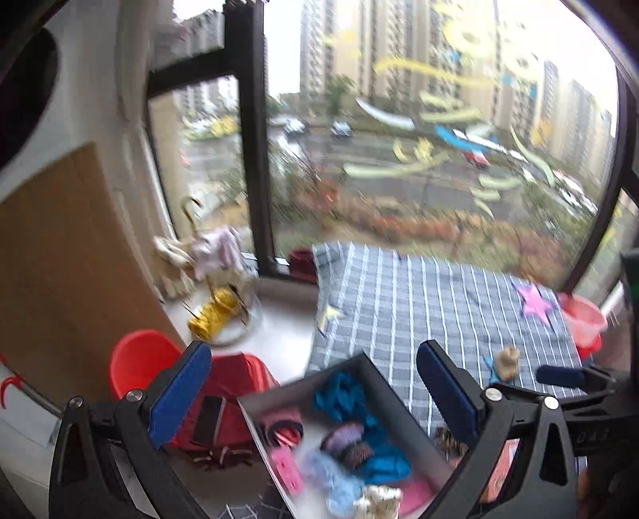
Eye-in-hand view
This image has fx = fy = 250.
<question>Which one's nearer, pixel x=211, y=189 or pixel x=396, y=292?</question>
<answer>Pixel x=396, y=292.</answer>
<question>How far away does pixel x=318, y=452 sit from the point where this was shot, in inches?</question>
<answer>10.8 inches.</answer>
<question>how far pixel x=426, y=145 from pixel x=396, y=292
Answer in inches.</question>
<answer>22.2 inches.</answer>
